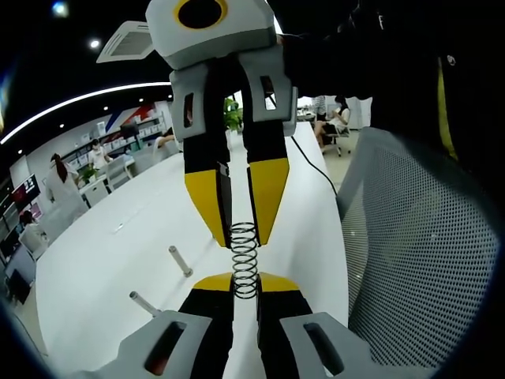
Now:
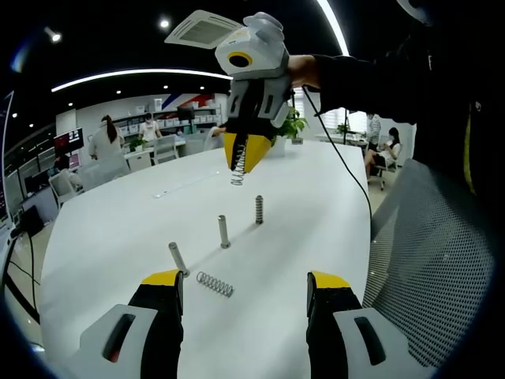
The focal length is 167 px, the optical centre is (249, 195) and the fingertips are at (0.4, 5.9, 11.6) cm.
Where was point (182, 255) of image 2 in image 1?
[148, 298]
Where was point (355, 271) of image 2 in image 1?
[334, 264]
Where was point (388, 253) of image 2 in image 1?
[363, 235]
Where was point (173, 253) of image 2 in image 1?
[137, 301]
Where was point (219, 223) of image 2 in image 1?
[172, 254]
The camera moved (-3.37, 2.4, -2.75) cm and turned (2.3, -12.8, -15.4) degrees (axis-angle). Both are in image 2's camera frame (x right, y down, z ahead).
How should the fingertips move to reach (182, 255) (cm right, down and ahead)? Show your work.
In image 1: (148, 298)
Lens distortion: too large to triangulate
Estimated depth ≈ 25.2 cm
Right of the camera ≈ -11.2 cm
Down from the camera ≈ 10.0 cm
From the fingertips = (right, down, depth) − fingertips = (-11.2, 10.0, 25.2) − (0.4, 5.9, 11.6) = (-11.6, 4.1, 13.6) cm
Is that point where the fingertips would close? no
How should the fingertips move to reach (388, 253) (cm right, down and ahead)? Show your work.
In image 1: (363, 235)
Lens distortion: too large to triangulate
Estimated depth ≈ 19.6 cm
Right of the camera ≈ 23.3 cm
Down from the camera ≈ 9.6 cm
From the fingertips = (right, down, depth) − fingertips = (23.3, 9.6, 19.6) − (0.4, 5.9, 11.6) = (22.9, 3.7, 8.0) cm
Is that point where the fingertips would close? no
